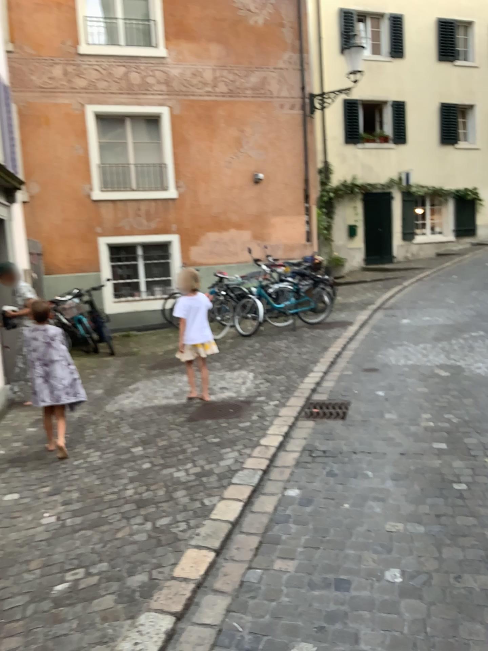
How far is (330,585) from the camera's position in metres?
2.38

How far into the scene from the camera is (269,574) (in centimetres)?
247

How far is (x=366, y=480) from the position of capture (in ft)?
10.8

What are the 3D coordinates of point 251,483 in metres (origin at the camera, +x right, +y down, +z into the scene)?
(0.04, 0.98, 3.36)

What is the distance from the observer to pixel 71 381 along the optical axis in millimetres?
4426

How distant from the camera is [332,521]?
2.88 meters

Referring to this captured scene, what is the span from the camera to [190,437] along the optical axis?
4270mm

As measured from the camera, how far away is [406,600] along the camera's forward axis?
2.25m

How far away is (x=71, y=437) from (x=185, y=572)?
2.55 meters

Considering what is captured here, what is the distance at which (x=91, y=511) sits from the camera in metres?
3.21

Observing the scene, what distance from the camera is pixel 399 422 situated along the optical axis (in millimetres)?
4203

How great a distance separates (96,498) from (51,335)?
1.48 metres

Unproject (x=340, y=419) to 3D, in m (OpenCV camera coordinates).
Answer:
(0.77, 0.77, 4.38)

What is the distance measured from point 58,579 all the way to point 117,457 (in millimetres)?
1519

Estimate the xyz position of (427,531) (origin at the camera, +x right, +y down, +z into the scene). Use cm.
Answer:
(90, 103, 271)

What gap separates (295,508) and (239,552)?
49 cm
